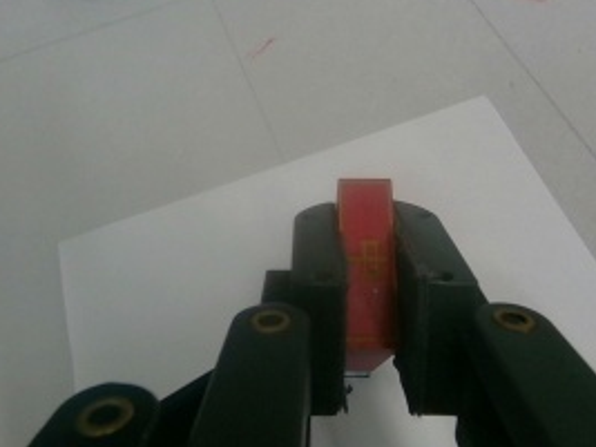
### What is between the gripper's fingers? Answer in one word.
Block

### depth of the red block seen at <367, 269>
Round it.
4 inches

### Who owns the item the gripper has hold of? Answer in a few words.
Can't tell from the photo.

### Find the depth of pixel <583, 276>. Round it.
5 inches

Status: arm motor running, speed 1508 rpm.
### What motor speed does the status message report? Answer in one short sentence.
The reported motor speed is 1508 rpm.

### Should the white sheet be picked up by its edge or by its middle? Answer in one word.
Edge

